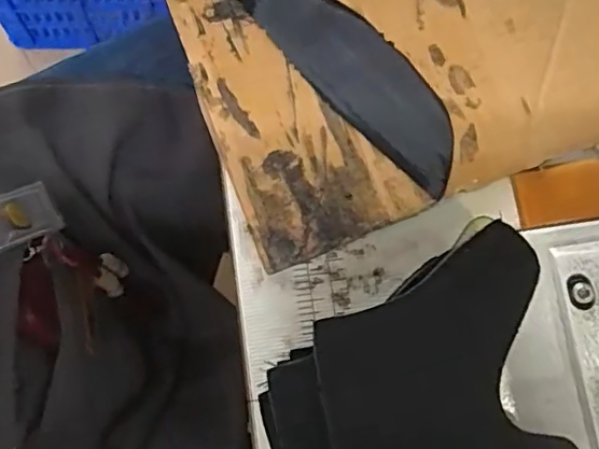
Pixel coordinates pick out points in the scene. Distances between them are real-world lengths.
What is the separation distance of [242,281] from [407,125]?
118mm

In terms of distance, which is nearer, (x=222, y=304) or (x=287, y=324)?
(x=287, y=324)

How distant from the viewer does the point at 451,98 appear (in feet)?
1.063

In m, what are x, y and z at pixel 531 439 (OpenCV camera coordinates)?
(0.097, 0.090, 0.260)

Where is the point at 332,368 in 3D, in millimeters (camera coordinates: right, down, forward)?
(14, 61, 259)

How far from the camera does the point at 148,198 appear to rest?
1.591 ft

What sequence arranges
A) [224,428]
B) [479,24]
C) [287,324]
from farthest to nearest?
[224,428], [479,24], [287,324]

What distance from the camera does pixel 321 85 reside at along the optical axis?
315mm

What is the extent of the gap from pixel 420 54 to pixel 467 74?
2.7 centimetres

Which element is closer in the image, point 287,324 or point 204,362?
point 287,324

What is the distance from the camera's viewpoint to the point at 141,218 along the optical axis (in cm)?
48.6

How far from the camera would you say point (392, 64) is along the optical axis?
12.81 inches

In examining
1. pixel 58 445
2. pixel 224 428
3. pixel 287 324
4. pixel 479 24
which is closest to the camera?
pixel 287 324

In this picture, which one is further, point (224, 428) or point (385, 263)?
point (224, 428)

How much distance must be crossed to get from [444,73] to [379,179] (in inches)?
2.73

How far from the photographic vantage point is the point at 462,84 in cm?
32.6

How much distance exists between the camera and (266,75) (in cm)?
31.5

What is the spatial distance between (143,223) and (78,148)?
80mm

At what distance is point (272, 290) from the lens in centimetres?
30.4

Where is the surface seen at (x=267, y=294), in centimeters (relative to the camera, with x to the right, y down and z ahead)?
(-1.6, 3.5, 30.3)

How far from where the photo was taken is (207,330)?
0.507 meters

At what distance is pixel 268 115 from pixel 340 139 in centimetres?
3.9

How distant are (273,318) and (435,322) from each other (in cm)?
8.1
